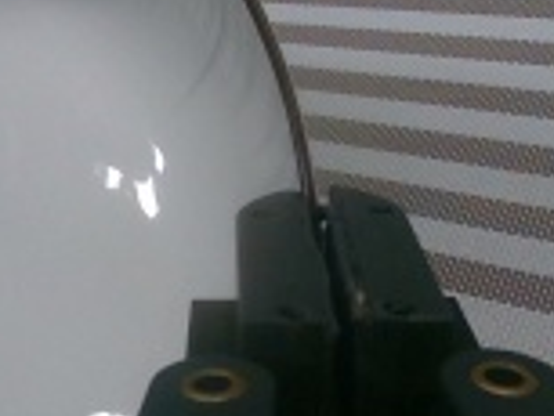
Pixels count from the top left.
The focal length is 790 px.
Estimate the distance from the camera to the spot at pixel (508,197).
9.5 inches
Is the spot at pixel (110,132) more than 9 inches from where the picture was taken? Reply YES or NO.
NO
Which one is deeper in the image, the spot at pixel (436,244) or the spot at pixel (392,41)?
The spot at pixel (392,41)
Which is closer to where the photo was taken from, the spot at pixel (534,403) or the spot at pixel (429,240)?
The spot at pixel (534,403)
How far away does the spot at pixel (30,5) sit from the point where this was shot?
6.8 inches
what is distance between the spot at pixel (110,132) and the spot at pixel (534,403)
4.8 inches
